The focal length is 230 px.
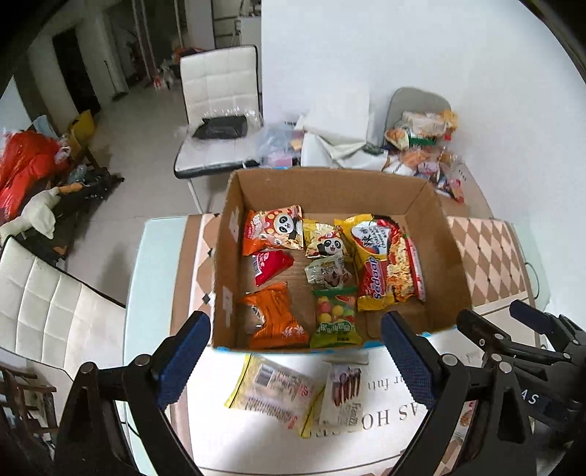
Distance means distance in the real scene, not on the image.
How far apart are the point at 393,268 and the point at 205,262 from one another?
1.007 feet

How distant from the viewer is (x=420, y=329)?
0.312m

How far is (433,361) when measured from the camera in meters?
0.071

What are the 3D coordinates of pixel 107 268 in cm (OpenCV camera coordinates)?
(-115.2, 12.8, 102.0)

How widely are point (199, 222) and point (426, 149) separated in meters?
0.939

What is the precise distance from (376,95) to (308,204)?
825 millimetres

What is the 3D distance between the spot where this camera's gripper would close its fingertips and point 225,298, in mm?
168

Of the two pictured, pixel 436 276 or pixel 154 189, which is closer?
pixel 436 276

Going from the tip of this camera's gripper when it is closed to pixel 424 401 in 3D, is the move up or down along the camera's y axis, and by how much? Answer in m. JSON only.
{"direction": "down", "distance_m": 0.028}

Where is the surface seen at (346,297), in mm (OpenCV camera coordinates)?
(74, 72, 313)

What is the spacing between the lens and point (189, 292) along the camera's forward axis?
0.338m

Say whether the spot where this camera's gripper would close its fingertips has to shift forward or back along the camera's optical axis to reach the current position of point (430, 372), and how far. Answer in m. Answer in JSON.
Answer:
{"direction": "back", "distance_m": 0.064}

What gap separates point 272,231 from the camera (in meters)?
0.335

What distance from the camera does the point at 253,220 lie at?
35.7cm

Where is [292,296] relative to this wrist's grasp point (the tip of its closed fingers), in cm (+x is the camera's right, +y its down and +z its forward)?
(-0.4, 3.9, 20.3)

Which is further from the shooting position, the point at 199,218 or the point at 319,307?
the point at 199,218

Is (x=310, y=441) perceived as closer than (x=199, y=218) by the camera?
Yes

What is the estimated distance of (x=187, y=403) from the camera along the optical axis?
255 mm

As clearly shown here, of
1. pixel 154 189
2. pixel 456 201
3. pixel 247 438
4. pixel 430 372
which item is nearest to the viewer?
pixel 430 372

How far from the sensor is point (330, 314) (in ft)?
0.980

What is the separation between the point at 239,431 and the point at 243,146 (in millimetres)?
1000

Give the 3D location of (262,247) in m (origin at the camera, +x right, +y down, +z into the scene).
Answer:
(-0.049, 0.000, 0.342)

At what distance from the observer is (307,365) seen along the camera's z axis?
0.290m

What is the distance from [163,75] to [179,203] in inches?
100.22

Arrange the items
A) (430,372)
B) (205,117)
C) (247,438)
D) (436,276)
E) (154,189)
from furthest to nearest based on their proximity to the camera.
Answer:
(154,189), (205,117), (436,276), (247,438), (430,372)

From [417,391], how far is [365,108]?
1.036m

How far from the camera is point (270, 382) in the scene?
26.7 centimetres
